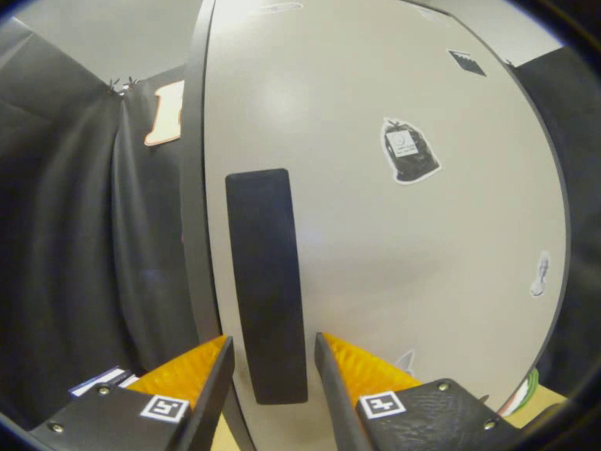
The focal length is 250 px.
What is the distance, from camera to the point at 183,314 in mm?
600

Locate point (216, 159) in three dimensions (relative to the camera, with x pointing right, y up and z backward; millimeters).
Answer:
(-48, 44, -138)

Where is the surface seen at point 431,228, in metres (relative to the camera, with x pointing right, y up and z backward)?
(0.080, -0.002, -0.141)

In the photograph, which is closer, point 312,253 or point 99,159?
point 312,253

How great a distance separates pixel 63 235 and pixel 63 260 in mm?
79

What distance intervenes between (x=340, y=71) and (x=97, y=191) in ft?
2.596

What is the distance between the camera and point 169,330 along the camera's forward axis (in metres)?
0.588

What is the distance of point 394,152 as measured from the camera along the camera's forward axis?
0.143 metres

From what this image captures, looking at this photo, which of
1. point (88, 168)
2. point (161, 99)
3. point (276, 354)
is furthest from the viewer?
point (161, 99)

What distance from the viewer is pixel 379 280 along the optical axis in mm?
139

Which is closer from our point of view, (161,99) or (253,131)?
(253,131)

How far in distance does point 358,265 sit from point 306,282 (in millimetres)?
31

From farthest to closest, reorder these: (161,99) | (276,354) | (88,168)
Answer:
1. (161,99)
2. (88,168)
3. (276,354)

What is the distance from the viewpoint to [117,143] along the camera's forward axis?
26.94 inches

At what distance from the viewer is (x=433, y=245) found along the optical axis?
5.53 inches

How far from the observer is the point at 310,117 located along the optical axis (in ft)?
0.465

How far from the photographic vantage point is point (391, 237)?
14.0 centimetres

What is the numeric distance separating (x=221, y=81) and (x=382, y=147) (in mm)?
117

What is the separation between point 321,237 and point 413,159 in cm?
8.1

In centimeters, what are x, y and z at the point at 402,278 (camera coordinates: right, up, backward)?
(6.1, -3.5, -13.9)

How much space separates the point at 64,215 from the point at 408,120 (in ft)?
2.513

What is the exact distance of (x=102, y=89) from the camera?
23.69 inches

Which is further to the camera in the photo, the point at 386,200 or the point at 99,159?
the point at 99,159
